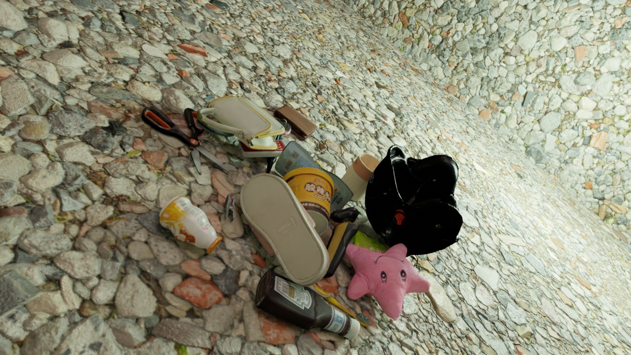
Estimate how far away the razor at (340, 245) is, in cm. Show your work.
Edges: (339, 209), (332, 275)
True span across the line of sight ≈ 13.7 cm
Apparent span = √((339 - 332)² + (275 - 209)²) = 66 px
Focal length ≈ 450 px
Depth = focal length · true span / apparent span = 450 · 13.7 / 66 = 93.4 cm
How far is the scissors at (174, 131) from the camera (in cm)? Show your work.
Edges: (157, 108), (223, 170)
True span across the line of sight ≈ 19.8 cm
Apparent span = √((223 - 157)² + (170 - 108)²) = 91 px
Depth = focal length · true span / apparent span = 450 · 19.8 / 91 = 97.9 cm
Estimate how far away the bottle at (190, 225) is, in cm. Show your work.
Edges: (166, 204), (215, 248)
True span across the line of sight ≈ 11.2 cm
Apparent span = √((215 - 166)² + (248 - 204)²) = 66 px
Depth = focal length · true span / apparent span = 450 · 11.2 / 66 = 76.4 cm
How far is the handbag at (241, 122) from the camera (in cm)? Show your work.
Edges: (197, 111), (277, 147)
True span across the line of sight ≈ 19.9 cm
Apparent span = √((277 - 197)² + (147 - 111)²) = 88 px
Depth = focal length · true span / apparent span = 450 · 19.9 / 88 = 101.8 cm
